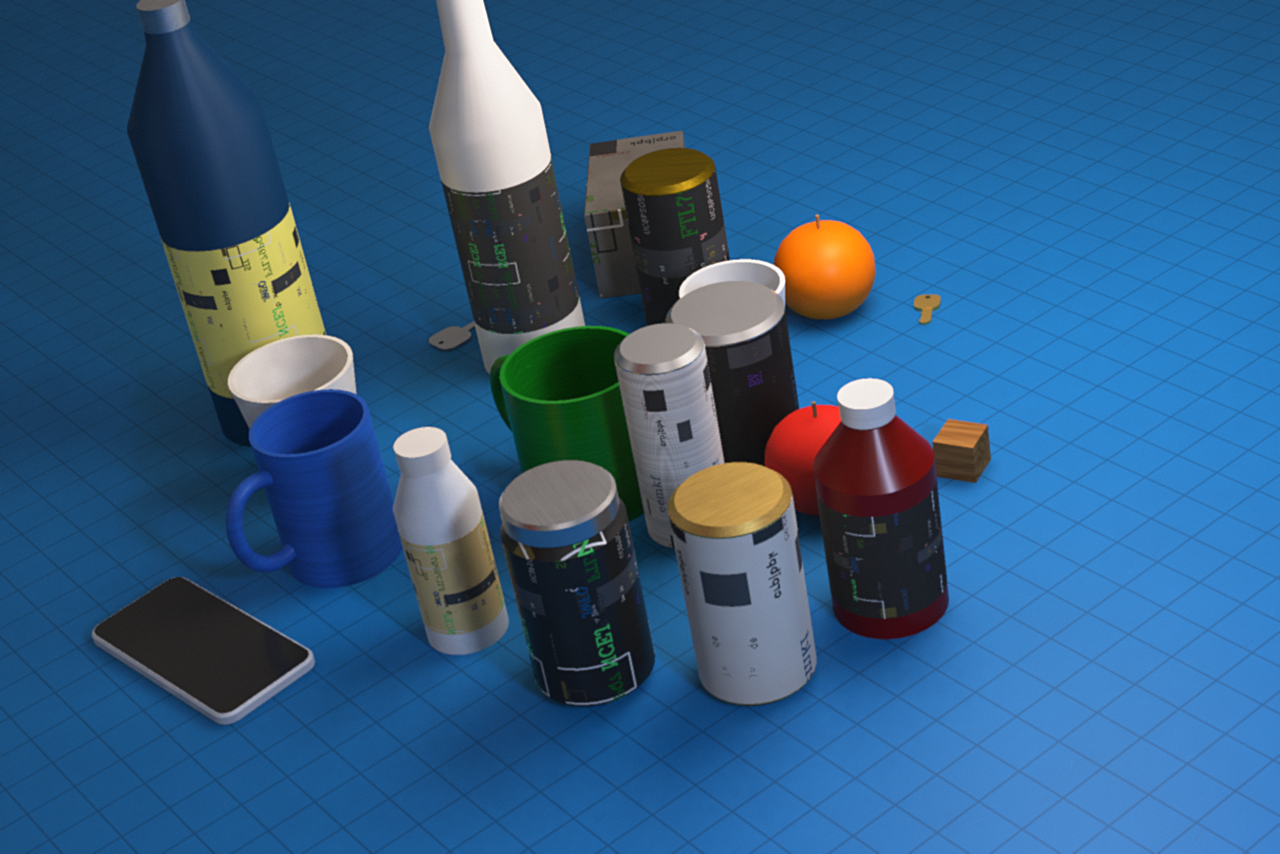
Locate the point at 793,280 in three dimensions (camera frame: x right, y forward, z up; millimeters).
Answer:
(105, 1471, 100)

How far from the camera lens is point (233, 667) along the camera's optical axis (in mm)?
1263

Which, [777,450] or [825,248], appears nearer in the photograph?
[777,450]

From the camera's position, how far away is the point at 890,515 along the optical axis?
1.155m

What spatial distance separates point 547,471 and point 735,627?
0.438 ft

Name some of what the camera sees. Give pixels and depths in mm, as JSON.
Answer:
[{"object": "can", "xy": [672, 223], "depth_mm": 1454}, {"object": "bottle", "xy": [446, 546], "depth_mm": 1210}]

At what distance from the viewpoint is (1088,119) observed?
1697 millimetres

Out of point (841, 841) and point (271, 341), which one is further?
point (271, 341)

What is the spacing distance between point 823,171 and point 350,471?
0.563 m

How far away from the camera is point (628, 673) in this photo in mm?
1183

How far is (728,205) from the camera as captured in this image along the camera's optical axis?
167.2 cm

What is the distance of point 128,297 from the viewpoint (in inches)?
67.14

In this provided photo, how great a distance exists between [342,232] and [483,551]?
1.908 feet

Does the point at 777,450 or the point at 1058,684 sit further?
the point at 777,450

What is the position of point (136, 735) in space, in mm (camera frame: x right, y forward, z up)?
(-290, 1237, -178)

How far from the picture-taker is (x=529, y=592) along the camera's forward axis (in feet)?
3.782

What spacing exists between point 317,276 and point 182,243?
287 mm

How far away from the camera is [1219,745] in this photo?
108.9 cm
